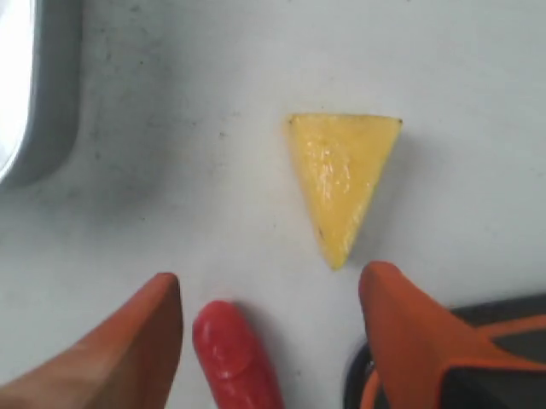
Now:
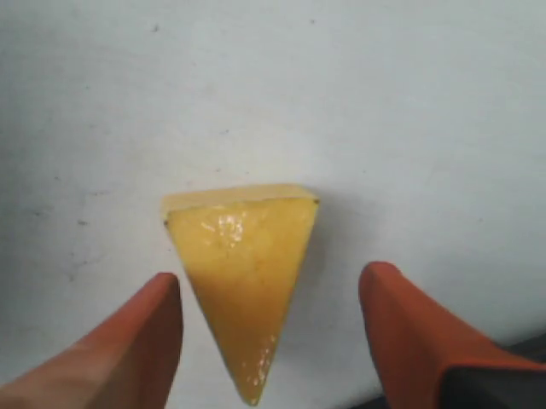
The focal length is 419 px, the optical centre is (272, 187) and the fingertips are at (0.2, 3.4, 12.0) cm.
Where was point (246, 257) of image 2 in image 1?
[344, 156]
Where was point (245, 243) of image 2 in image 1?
[344, 145]
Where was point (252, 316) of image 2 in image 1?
[344, 200]
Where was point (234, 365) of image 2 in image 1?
[325, 234]
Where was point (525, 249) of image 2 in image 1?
out of view
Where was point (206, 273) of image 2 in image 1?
[314, 163]
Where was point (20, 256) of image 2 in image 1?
[178, 152]
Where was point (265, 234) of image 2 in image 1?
[360, 141]
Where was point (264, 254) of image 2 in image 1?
[357, 156]
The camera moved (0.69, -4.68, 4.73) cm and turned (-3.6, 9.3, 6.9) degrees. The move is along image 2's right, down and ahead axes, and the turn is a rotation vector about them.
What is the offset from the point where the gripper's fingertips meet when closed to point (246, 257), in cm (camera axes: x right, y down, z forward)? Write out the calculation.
In image 1: (344, 156)
Lens distortion: small
Without the rotation = (344, 156) rotated by (3.6, -9.3, -6.9) degrees = (270, 126)
Disparity in y = 126 - 257 = -131 px
Pixels from centre = 126 - 187 = -61 px
Depth = (focal length × move down - pixels from centre × move ahead) / disparity = (419 × (-4.68) - (-61) × 4.73) / (-131) = (-1960.92 - (-288.53)) / (-131) = -1672.39 / (-131) = 12.8 cm
Right of the camera = (x - centre x) × depth / focal length = (246 - 272) × 12.8 / 419 = -0.8 cm
Down from the camera = (y - centre y) × depth / focal length = (257 - 187) × 12.8 / 419 = 2.1 cm
Offset = (right, down, depth) - fingertips = (-0.8, 2.1, 12.8) - (0.2, 3.4, 12.0) = (-1.0, -1.3, 0.8) cm
Between the fingers? maybe
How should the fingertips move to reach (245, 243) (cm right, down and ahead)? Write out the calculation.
In image 1: (344, 145)
Lens distortion: small
Without the rotation = (344, 145) rotated by (3.6, -9.3, -6.9) degrees = (269, 115)
Disparity in y = 115 - 243 = -128 px
Pixels from centre = 115 - 187 = -72 px
Depth = (focal length × move down - pixels from centre × move ahead) / disparity = (419 × (-4.68) - (-72) × 4.73) / (-128) = (-1960.92 - (-340.56)) / (-128) = -1620.36 / (-128) = 12.7 cm
Right of the camera = (x - centre x) × depth / focal length = (245 - 272) × 12.7 / 419 = -0.8 cm
Down from the camera = (y - centre y) × depth / focal length = (243 - 187) × 12.7 / 419 = 1.7 cm
Offset = (right, down, depth) - fingertips = (-0.8, 1.7, 12.7) - (0.2, 3.4, 12.0) = (-1.0, -1.7, 0.7) cm
Between the fingers? maybe
